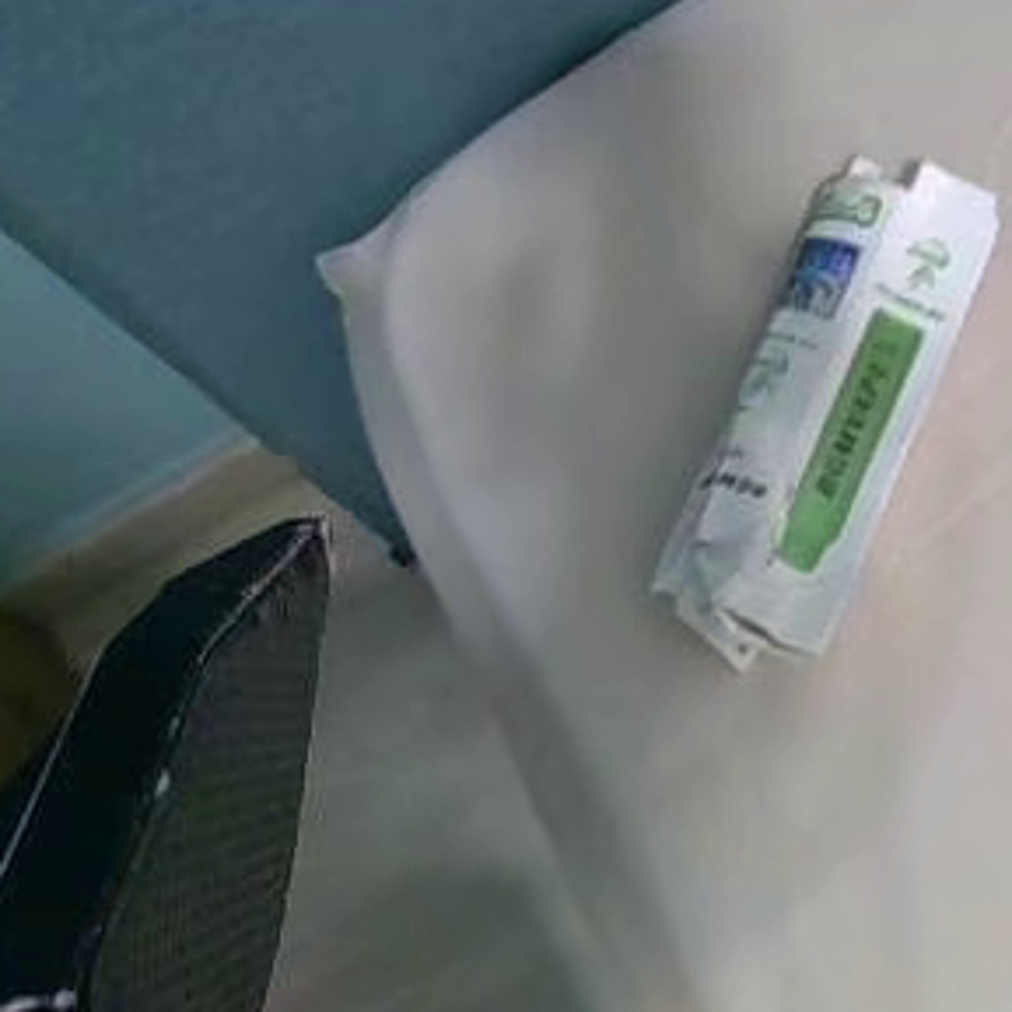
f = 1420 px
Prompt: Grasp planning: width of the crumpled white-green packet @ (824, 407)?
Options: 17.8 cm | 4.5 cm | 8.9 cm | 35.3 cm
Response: 4.5 cm

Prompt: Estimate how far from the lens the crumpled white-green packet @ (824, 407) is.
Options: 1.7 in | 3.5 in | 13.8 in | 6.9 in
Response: 13.8 in

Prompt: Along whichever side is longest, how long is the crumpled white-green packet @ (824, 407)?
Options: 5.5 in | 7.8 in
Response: 5.5 in

